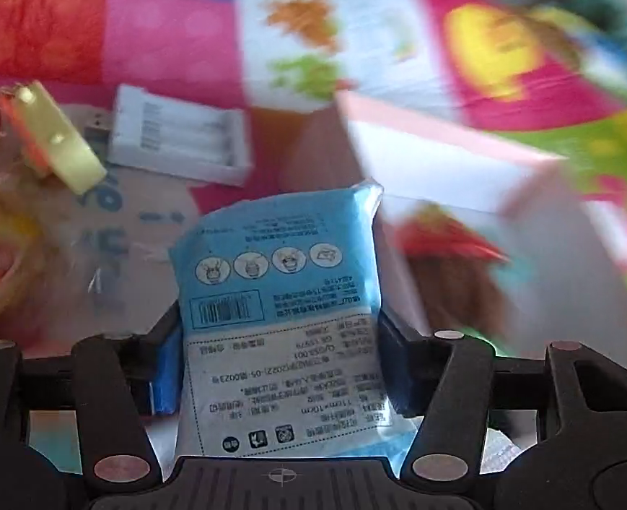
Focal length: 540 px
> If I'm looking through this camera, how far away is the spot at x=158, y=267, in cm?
24.2 cm or so.
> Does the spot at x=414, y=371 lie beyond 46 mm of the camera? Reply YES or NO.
YES.
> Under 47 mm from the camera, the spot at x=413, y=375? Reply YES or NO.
NO.
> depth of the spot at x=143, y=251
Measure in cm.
About 24.2 cm from the camera.
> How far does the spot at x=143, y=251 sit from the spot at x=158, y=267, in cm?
About 1.1 cm.
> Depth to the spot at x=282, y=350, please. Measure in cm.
11.9 cm or so.
